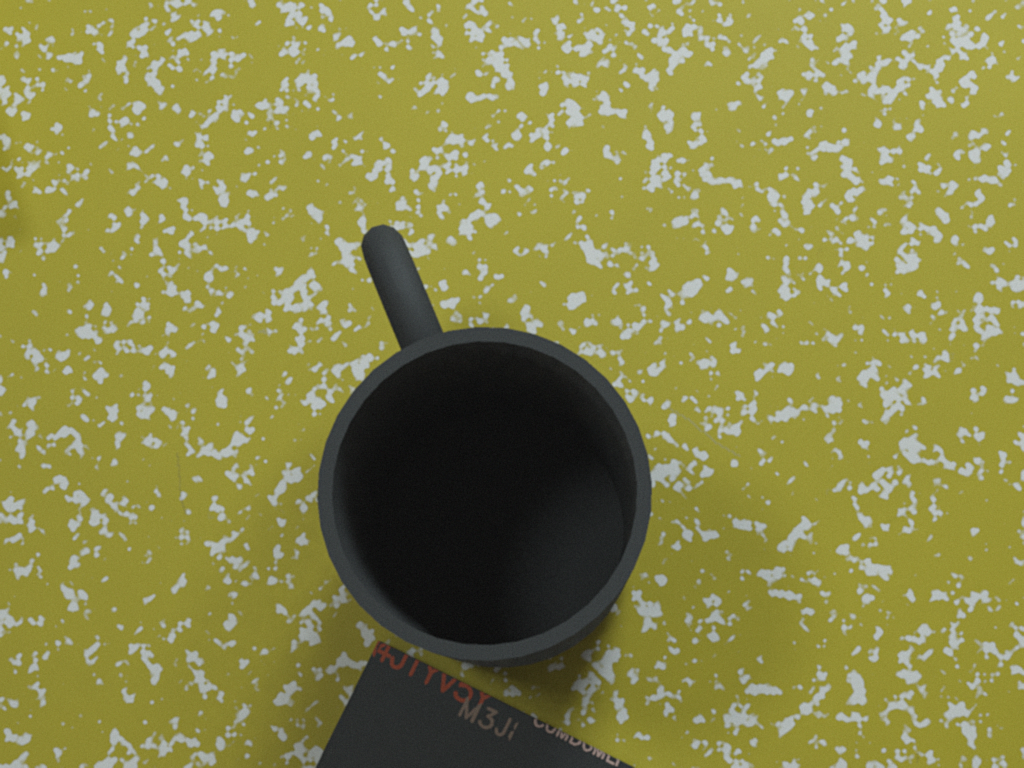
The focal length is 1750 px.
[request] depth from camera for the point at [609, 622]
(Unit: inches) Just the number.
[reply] 17.3
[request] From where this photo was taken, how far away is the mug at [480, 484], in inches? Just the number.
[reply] 17.4
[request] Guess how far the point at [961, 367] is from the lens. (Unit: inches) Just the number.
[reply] 17.6
